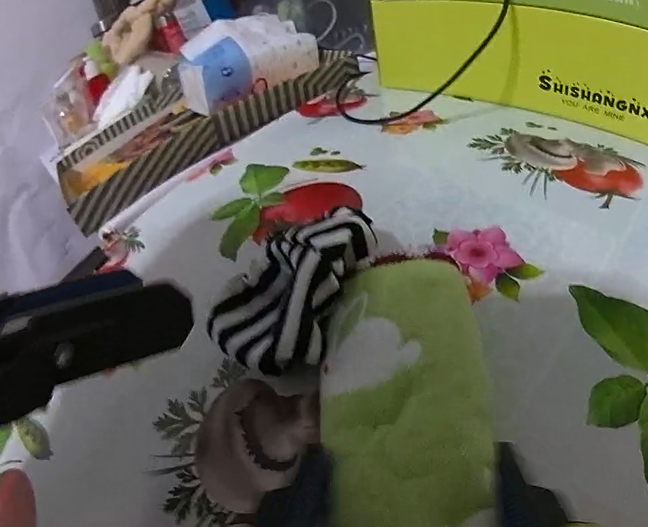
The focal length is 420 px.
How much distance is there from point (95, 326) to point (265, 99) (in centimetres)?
33.6

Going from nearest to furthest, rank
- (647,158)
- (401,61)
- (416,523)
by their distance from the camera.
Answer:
(416,523), (647,158), (401,61)

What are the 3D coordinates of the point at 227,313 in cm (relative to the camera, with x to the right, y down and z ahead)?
(-3.6, 1.7, 15.0)

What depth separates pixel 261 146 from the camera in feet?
1.111

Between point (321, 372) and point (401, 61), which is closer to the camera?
point (321, 372)

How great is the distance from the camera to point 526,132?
0.276 metres

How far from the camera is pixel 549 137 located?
266 millimetres

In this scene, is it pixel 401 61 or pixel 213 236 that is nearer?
pixel 213 236

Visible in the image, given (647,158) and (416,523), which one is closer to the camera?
(416,523)

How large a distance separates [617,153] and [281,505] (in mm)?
300

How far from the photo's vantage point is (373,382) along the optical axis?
0.119 meters

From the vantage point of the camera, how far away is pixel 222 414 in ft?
0.521

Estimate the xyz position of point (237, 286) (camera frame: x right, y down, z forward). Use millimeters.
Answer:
(-32, 8, 154)

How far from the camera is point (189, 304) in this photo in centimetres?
11.1

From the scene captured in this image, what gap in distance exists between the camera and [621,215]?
19.0 centimetres

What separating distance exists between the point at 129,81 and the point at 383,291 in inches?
22.94

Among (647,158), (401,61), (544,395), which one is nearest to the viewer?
(544,395)

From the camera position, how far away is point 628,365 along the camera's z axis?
126 millimetres

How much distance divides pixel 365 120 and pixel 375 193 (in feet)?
0.361

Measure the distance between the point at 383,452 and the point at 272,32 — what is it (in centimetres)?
48.0

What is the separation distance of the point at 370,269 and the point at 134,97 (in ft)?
1.763

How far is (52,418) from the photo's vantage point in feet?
0.608

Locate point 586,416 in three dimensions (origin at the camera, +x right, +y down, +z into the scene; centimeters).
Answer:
(9.1, 5.1, 11.7)
